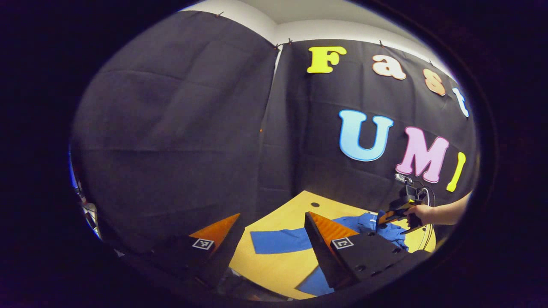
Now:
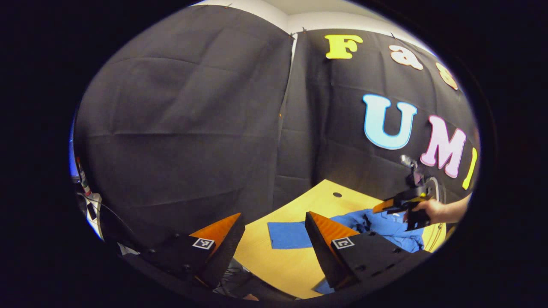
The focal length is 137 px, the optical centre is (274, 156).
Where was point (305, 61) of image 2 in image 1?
[287, 75]
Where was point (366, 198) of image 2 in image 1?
[343, 206]
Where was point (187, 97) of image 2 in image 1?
[174, 114]
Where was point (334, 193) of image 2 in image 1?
[312, 203]
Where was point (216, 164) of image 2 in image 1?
[201, 178]
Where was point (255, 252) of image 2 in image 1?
[241, 257]
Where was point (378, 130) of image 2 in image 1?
[353, 144]
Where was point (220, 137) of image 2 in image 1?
[204, 152]
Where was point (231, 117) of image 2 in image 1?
[214, 134]
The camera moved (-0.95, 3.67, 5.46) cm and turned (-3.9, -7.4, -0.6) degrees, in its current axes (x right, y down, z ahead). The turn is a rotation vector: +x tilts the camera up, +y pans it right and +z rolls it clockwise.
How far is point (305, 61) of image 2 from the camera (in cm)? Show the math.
In image 1: (287, 75)
Lens distortion: too large to triangulate
Estimated depth ~ 70.8 cm
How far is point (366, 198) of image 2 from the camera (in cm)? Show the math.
In image 1: (343, 206)
Lens distortion: too large to triangulate
Estimated depth ~ 62.4 cm
